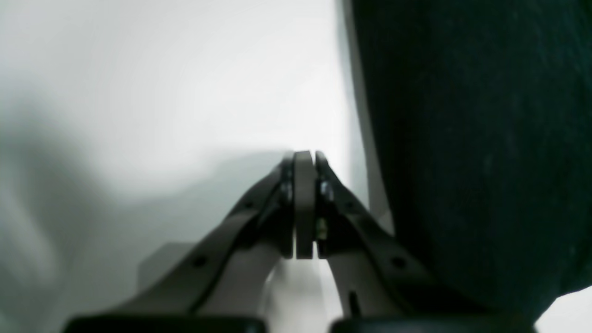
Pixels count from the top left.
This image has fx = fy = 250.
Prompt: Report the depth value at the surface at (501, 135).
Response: I'd estimate 13.9 cm.

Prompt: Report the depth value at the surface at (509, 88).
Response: I'd estimate 13.9 cm.

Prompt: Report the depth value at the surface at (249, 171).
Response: I'd estimate 13.0 cm.

